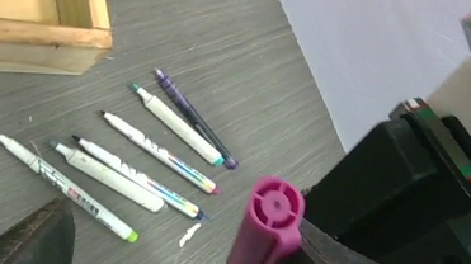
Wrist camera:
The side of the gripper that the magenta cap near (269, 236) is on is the right.
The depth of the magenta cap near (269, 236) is 10.6cm.
